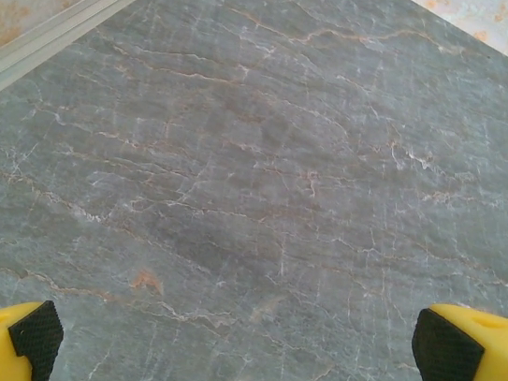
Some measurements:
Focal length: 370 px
Query: Sideways, where's the wall edge strip at (41, 39) compared to the fingertips? [centimetres] Number only. Count left as positive.
Result: +16.1
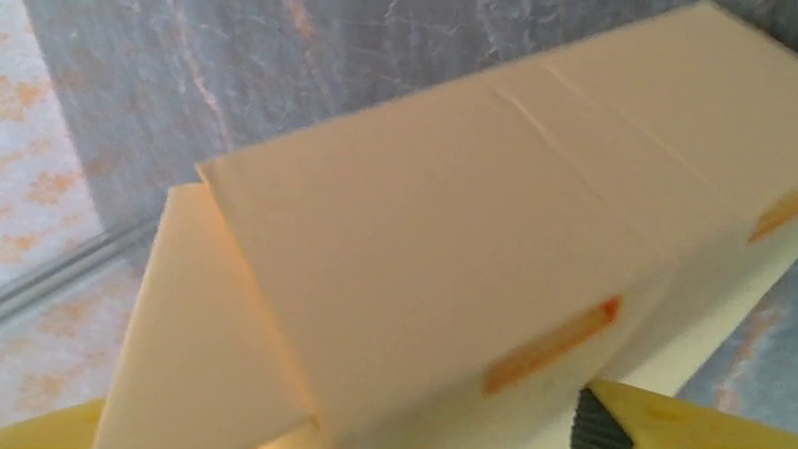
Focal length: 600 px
Query: Sideways, where's the paper box at (472, 219) compared to the fingertips? [centimetres] Number only. Use signs: + is left.
Result: -1.2
